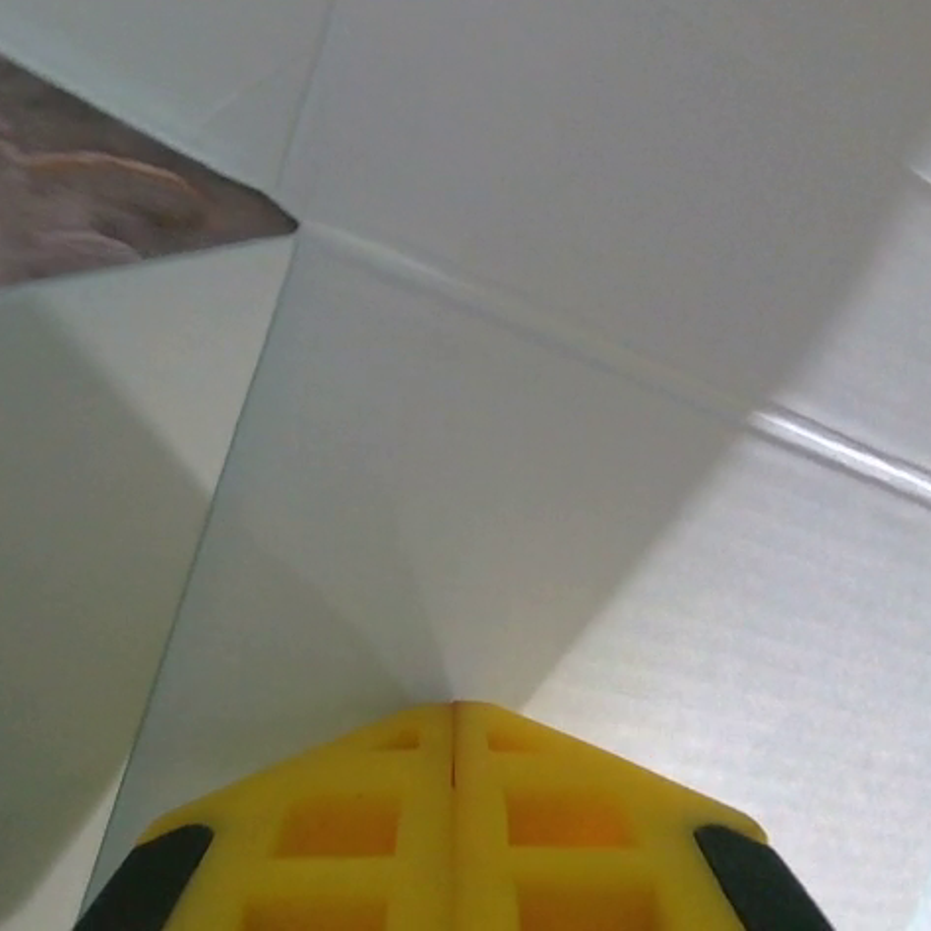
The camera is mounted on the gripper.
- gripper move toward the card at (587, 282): Right by 0.6 inches, then up by 2.0 inches, then forward by 1.0 inches
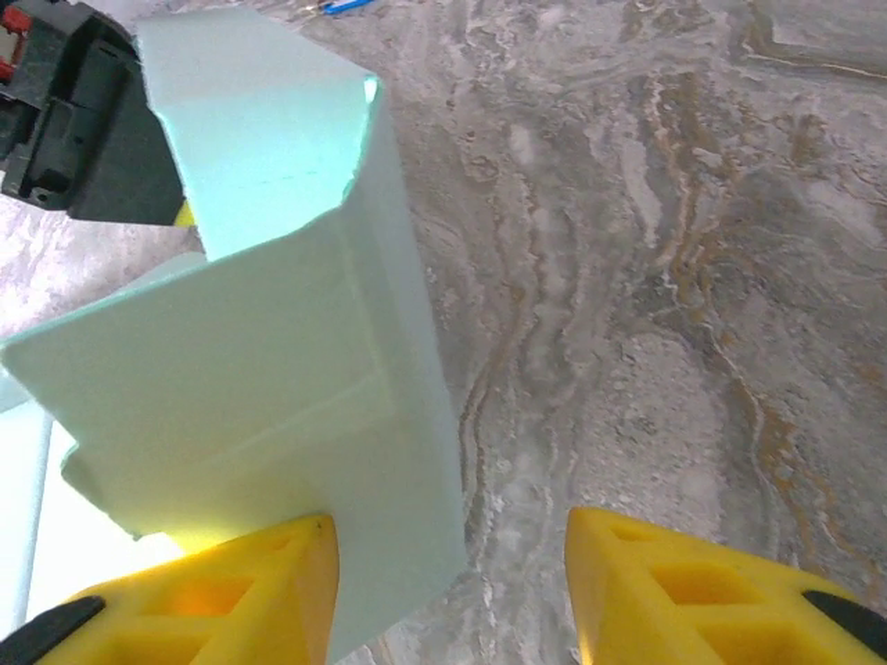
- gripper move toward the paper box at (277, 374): Left by 1.0 inches, then up by 1.4 inches, then back by 0.2 inches
